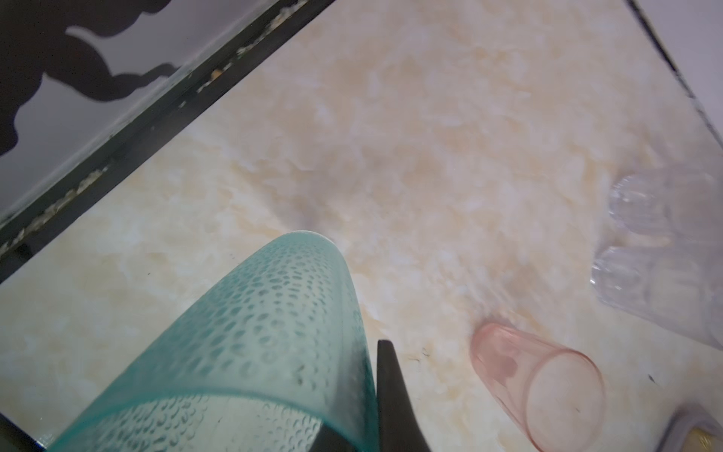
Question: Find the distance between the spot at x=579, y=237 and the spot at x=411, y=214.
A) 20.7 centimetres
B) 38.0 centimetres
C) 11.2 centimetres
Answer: A) 20.7 centimetres

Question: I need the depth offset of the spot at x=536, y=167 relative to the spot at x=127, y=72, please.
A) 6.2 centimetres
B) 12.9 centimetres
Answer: A) 6.2 centimetres

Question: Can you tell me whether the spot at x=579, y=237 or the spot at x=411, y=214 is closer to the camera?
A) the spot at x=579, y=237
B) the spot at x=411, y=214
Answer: B) the spot at x=411, y=214

